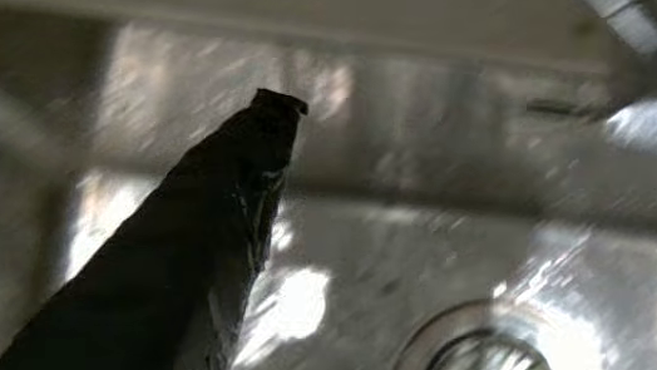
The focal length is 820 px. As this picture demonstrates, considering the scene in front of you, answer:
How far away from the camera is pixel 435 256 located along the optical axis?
1.445 feet

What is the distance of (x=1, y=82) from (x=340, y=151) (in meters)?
0.136

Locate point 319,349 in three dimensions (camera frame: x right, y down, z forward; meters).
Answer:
(-0.002, 0.088, 0.441)

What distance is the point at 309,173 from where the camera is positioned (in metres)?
0.430

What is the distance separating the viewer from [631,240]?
422 mm

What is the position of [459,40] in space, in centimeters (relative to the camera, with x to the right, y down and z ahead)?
(4.1, -4.4, 24.8)

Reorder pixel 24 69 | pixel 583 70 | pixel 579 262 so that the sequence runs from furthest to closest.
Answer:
pixel 579 262 → pixel 24 69 → pixel 583 70

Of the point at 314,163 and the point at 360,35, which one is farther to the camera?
the point at 314,163

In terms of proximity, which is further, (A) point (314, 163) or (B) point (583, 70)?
(A) point (314, 163)

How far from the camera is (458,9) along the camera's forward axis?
24.9 cm

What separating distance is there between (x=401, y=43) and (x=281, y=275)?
0.222 metres

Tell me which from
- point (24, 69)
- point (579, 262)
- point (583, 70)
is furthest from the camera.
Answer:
point (579, 262)

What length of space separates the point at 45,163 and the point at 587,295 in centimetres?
28.2

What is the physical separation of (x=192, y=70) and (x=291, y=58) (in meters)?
0.045

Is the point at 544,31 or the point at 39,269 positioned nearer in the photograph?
the point at 544,31

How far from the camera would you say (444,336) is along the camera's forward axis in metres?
0.434

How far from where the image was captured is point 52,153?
1.380ft

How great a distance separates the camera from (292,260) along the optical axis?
0.448 meters

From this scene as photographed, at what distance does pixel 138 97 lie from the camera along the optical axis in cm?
34.0

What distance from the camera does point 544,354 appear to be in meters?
0.424

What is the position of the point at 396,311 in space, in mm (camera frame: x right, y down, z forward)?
(39, 69, 440)

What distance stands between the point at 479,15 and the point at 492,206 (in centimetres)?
19.1

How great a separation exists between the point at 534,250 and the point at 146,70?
227 millimetres
